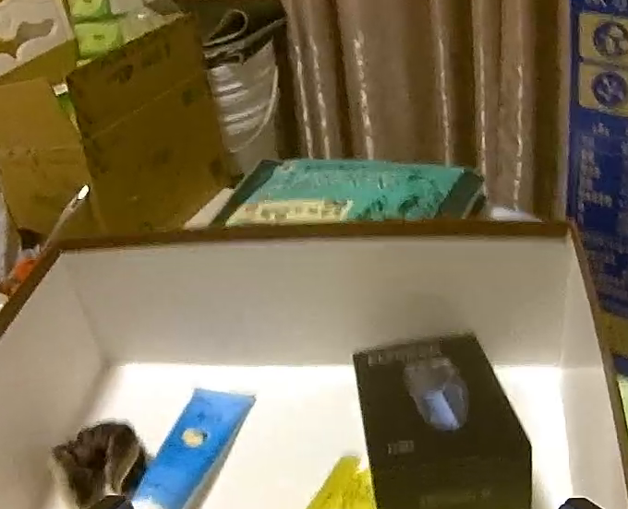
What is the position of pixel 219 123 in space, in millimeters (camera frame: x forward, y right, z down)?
(1511, -210, -294)

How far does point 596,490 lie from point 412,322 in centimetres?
17.6

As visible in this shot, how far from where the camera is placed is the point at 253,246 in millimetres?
431

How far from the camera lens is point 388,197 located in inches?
22.22

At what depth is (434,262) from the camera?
1.355ft

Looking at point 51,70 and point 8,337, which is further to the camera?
point 51,70

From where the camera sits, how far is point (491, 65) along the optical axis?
1.366 m

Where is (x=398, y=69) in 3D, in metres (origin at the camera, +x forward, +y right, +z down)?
(1.564, 0.192, -0.433)

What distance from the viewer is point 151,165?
1281 millimetres

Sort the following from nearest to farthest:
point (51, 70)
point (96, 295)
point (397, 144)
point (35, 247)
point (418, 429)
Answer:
1. point (418, 429)
2. point (96, 295)
3. point (35, 247)
4. point (51, 70)
5. point (397, 144)

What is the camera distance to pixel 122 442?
0.402 metres

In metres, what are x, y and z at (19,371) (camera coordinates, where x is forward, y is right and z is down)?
(0.404, -0.186, 0.069)

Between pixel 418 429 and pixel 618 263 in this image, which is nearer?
pixel 418 429

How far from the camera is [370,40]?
1545mm

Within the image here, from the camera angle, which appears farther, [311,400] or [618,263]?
[311,400]

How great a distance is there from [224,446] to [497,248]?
0.210 meters

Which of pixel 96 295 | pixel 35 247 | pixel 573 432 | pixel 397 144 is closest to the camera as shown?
pixel 573 432

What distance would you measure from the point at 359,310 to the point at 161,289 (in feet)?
0.443

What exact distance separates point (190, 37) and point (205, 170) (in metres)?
0.284

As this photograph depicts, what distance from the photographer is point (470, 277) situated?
1.358ft

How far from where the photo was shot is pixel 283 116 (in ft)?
5.560

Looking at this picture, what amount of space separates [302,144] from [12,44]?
759 millimetres

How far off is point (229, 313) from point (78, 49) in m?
1.154
